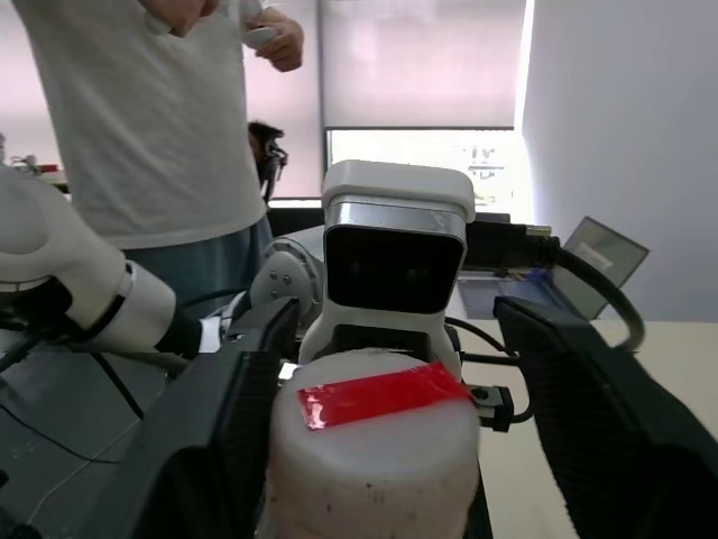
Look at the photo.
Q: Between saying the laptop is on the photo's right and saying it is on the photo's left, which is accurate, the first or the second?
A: the first
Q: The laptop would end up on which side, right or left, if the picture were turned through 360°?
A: right
